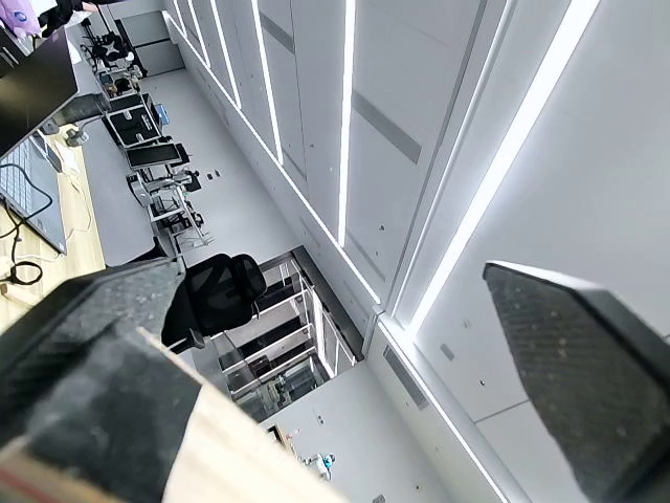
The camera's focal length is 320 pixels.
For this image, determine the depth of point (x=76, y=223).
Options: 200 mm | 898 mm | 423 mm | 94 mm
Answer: 898 mm
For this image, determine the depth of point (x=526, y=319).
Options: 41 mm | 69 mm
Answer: 69 mm
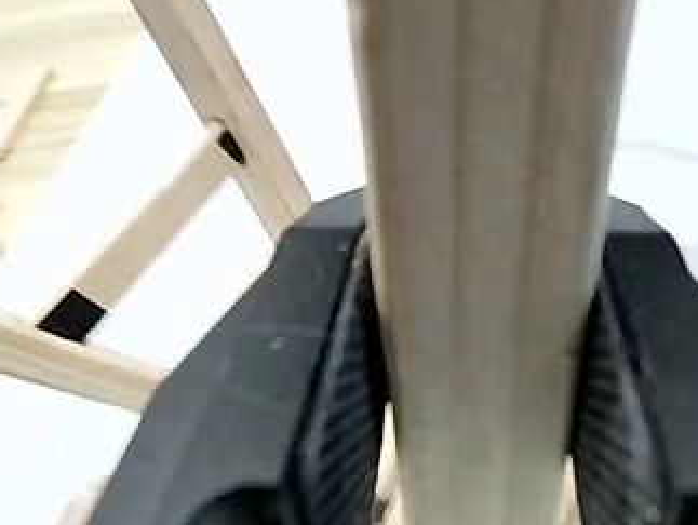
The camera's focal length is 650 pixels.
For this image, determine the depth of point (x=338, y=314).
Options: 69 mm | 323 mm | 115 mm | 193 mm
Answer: 69 mm
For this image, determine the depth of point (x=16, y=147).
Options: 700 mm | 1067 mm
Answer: 700 mm
